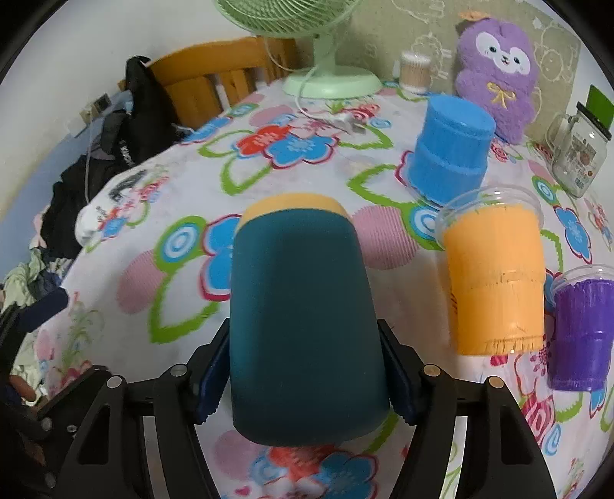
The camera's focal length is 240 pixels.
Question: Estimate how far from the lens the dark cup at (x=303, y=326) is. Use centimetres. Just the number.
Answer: 7.9

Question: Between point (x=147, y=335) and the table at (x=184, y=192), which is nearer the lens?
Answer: point (x=147, y=335)

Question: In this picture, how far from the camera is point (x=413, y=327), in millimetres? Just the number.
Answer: 127

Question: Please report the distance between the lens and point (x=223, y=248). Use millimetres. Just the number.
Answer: 171

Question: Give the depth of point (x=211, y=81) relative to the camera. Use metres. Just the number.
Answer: 0.512

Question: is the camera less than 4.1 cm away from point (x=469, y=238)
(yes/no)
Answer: no

